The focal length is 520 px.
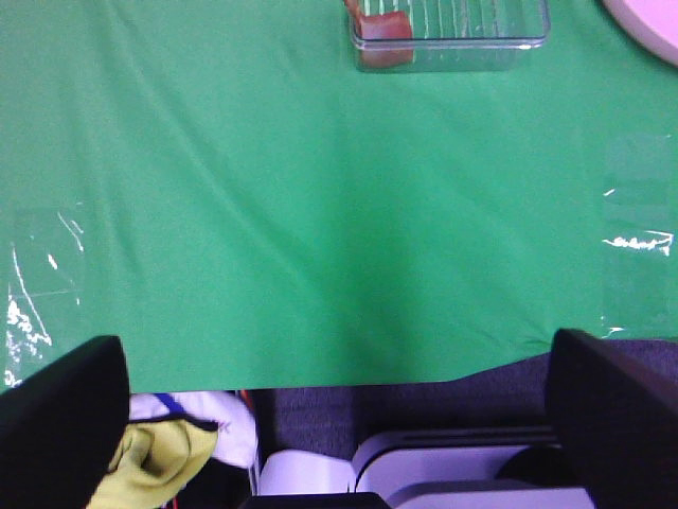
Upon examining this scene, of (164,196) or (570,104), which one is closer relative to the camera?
(164,196)

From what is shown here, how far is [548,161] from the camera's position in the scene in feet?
1.258

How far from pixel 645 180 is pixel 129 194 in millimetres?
368

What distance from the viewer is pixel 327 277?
1.172ft

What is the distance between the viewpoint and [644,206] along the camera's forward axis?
380 mm

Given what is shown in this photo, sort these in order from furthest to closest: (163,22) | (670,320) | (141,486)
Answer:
(163,22) → (670,320) → (141,486)

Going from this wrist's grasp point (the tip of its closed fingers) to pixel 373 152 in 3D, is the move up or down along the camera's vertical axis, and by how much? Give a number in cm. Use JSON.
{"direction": "up", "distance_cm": 8.9}

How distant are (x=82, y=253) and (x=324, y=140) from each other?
0.182 meters

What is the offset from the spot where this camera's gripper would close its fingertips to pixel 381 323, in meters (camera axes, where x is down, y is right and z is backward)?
(0.031, 0.030, -0.232)

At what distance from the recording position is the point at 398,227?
0.367m

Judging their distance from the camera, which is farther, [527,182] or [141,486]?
[527,182]

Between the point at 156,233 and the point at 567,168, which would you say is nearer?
the point at 156,233

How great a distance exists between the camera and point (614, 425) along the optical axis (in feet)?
0.317

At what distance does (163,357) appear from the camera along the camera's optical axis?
0.342 meters

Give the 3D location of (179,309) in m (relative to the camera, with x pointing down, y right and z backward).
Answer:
(0.052, -0.105, -0.348)

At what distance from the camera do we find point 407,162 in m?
0.378

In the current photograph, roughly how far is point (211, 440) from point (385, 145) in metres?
0.239

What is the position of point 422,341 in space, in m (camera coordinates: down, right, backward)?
(0.074, 0.057, -0.352)

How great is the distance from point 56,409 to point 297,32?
1.161 feet

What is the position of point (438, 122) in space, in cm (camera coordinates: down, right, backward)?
(-8.0, 7.4, -38.6)

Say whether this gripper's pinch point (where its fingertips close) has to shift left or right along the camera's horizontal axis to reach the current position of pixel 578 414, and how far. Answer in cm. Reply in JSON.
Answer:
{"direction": "right", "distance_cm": 5.0}

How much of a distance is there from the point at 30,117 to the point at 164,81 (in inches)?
3.76

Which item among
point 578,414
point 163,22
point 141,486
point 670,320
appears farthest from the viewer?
point 163,22

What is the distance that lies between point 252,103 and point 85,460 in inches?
12.27

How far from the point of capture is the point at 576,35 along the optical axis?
0.407m

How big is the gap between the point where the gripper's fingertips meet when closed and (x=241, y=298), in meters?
0.240

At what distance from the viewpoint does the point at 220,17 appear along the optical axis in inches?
15.57
